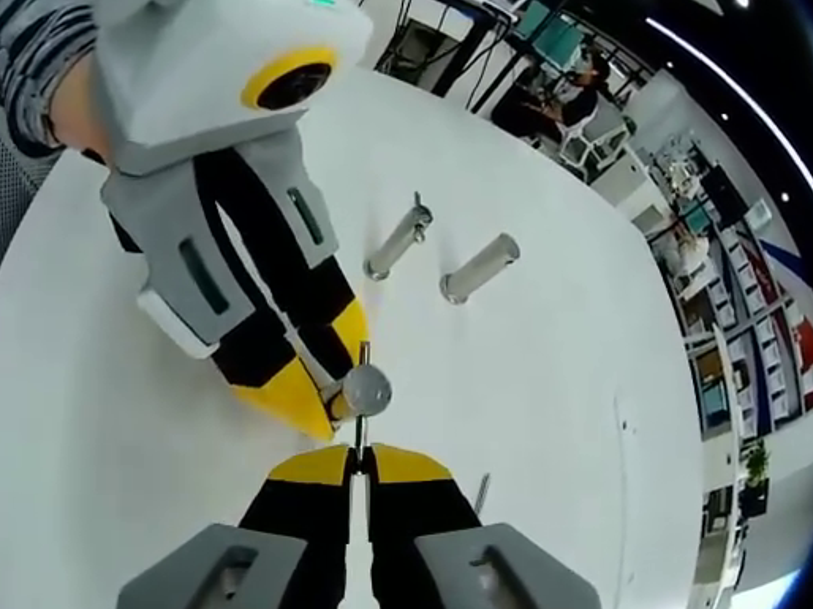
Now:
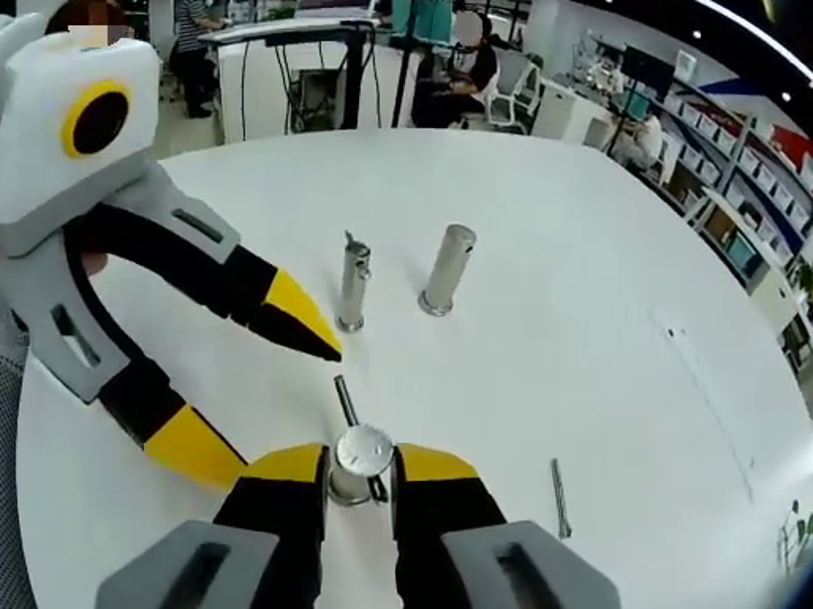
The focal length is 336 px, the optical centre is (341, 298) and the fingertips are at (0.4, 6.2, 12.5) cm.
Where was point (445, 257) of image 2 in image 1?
[484, 258]
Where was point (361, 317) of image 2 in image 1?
[388, 271]
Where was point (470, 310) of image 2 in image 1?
[479, 313]
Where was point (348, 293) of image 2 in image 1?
[391, 245]
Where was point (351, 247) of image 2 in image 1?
[418, 209]
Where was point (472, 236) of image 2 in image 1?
[516, 252]
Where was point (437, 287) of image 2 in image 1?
[462, 278]
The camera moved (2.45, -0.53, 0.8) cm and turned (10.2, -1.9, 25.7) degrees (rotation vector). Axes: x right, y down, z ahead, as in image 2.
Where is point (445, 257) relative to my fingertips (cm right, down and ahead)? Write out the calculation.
In image 1: (484, 258)
Lens distortion: too large to triangulate
Depth by eye ≈ 19.9 cm
Right of the camera ≈ 6.4 cm
Down from the camera ≈ -2.5 cm
Offset = (right, down, depth) - fingertips = (6.4, -2.5, 19.9) - (0.4, 6.2, 12.5) = (6.0, -8.7, 7.4) cm
If I closed now, would that point be between the fingertips? no
